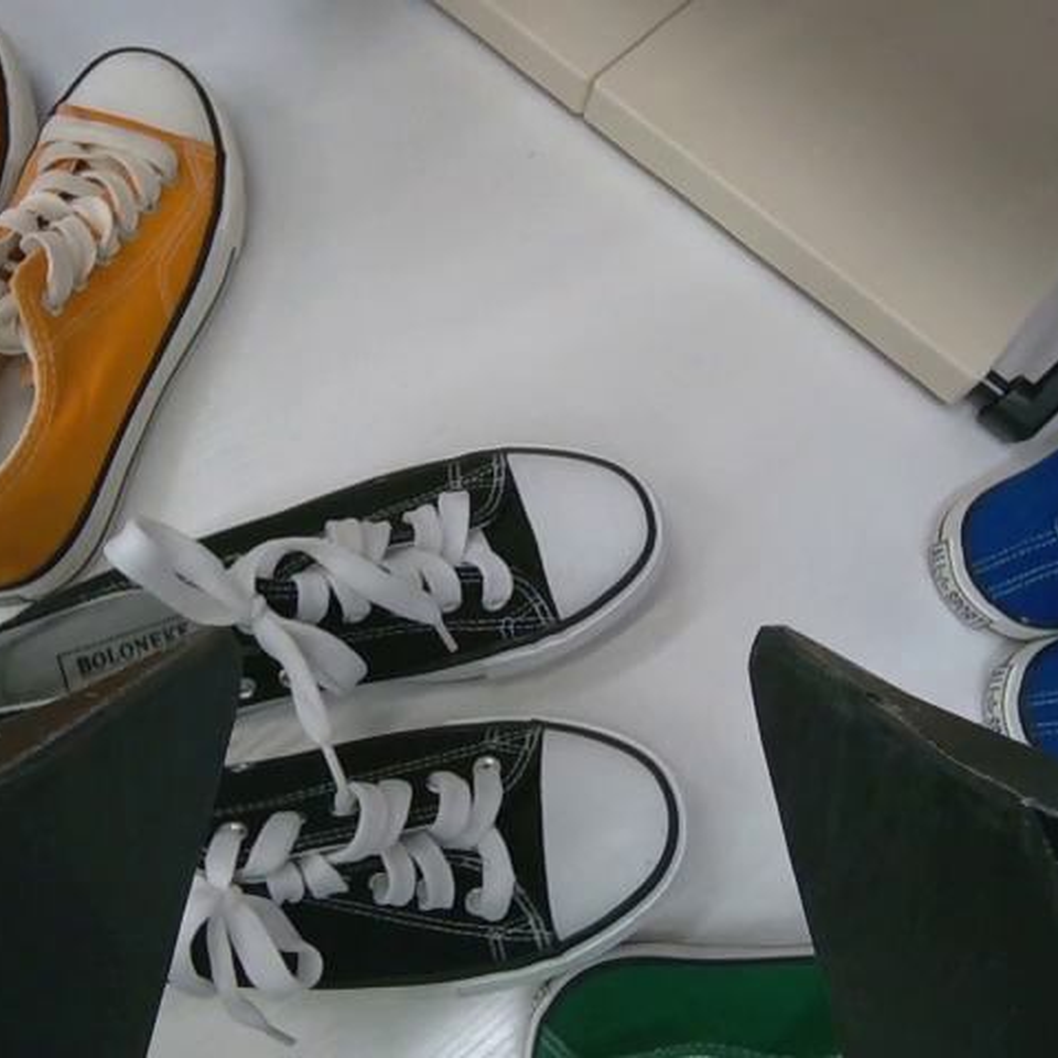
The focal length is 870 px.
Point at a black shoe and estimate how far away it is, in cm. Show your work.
Location: (481, 858)
Edges: (394, 734), (444, 983)
Span in pixels = sqrt((444 - 394)^2 + (983 - 734)^2) = 254 px
Physical span ≈ 8.0 cm
Depth = focal length * physical span / span in pixels = 870 * 8.0 / 254 = 27.4 cm
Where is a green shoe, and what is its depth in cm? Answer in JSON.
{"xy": [657, 1001], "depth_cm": 27.4}
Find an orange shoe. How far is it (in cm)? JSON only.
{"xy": [69, 318], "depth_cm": 30.9}
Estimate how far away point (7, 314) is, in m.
0.30
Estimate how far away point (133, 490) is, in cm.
35.0
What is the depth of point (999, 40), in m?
0.45
